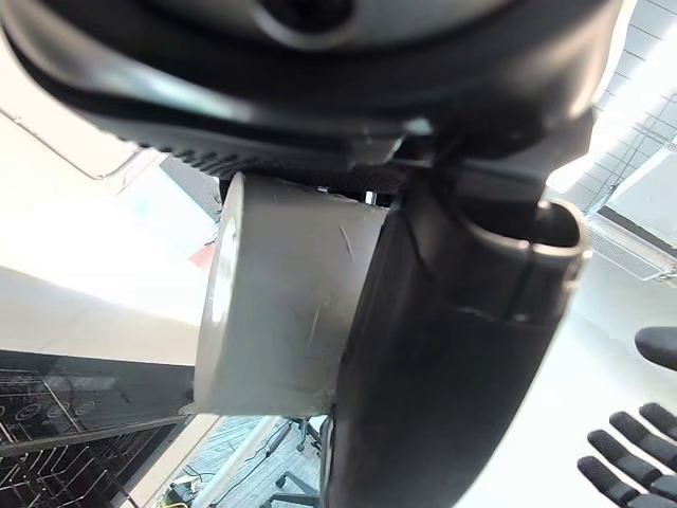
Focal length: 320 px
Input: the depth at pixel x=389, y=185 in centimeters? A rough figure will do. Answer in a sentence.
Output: That's 7 centimetres.
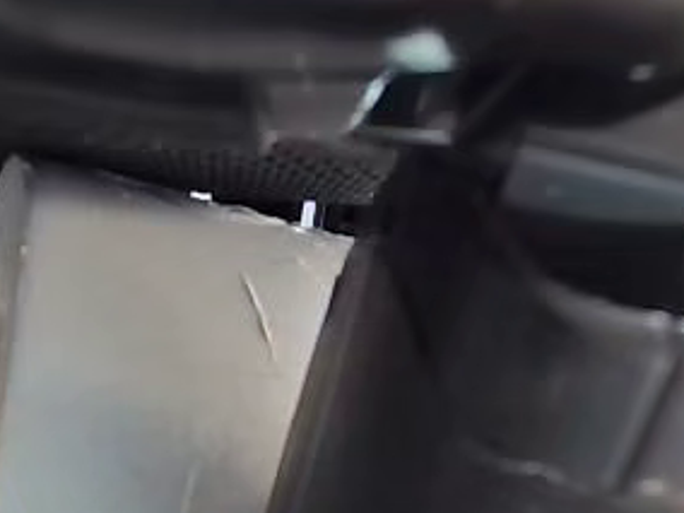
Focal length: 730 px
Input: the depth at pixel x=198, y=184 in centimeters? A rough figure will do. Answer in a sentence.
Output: That's 8 centimetres.
